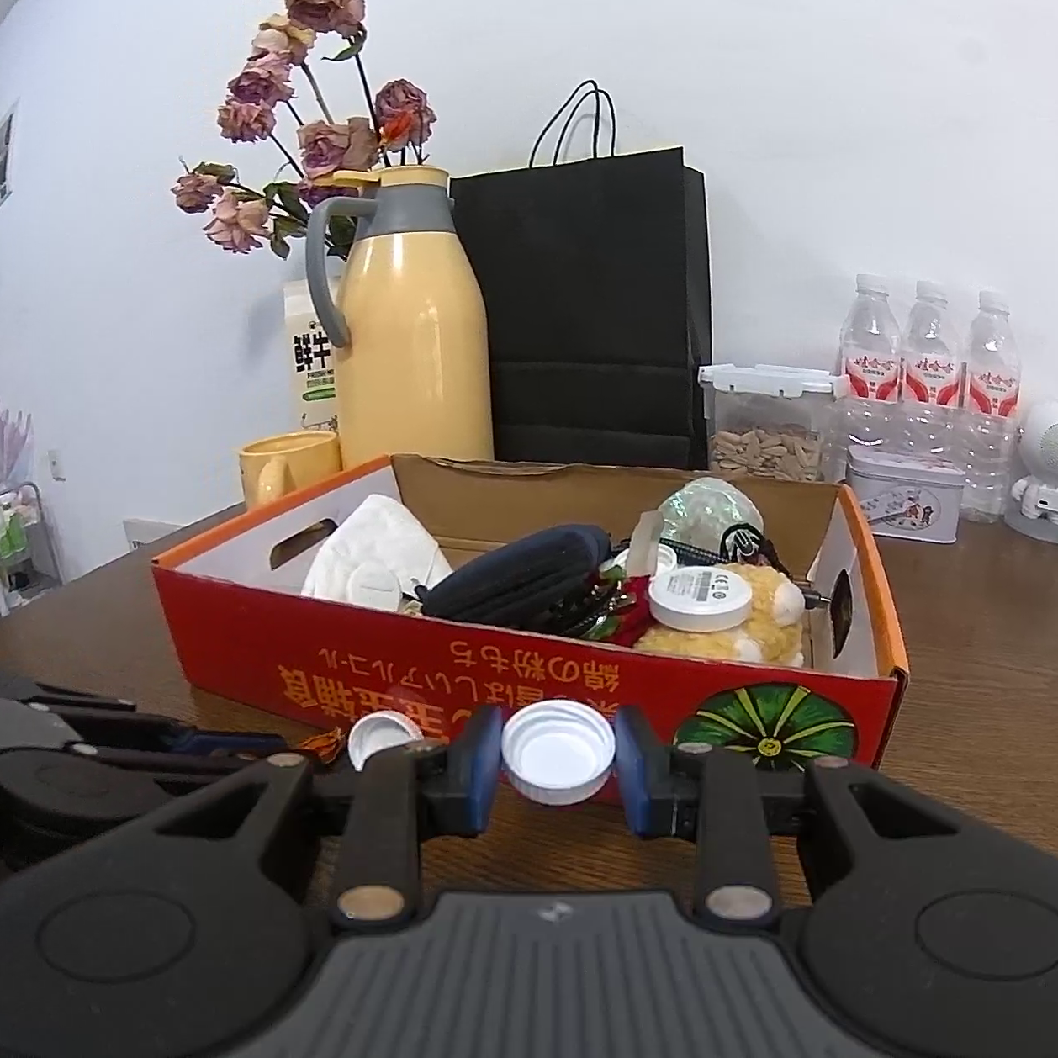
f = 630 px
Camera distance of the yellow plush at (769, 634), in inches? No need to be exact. Roughly 10 in.
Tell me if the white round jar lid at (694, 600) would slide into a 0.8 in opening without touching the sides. No.
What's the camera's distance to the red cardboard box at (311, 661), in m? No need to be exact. Roughly 0.24 m.
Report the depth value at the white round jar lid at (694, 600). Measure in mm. Roughly 229 mm.
